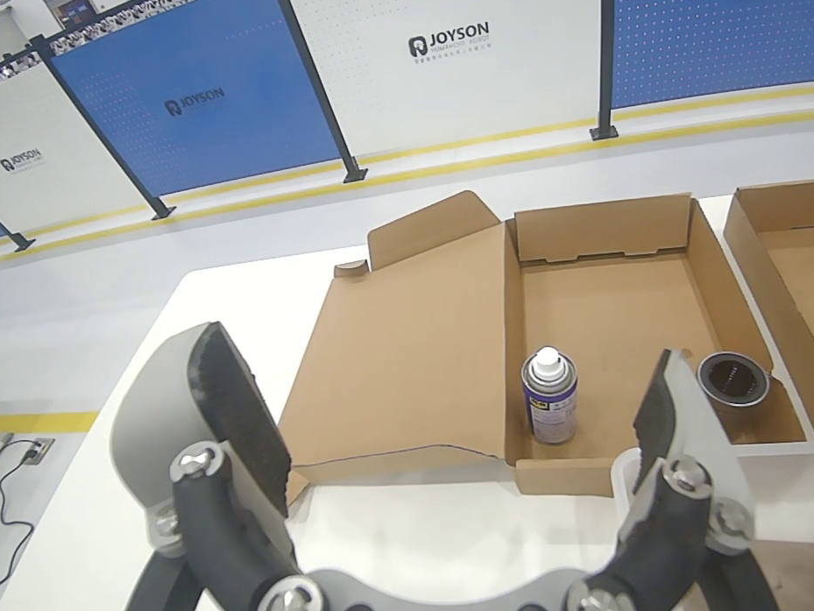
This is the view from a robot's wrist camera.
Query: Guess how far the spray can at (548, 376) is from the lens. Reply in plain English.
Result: The spray can at (548, 376) is at a depth of 32.1 cm.
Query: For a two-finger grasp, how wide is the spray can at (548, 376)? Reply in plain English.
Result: Edge to edge, the spray can at (548, 376) spans 4.0 cm.
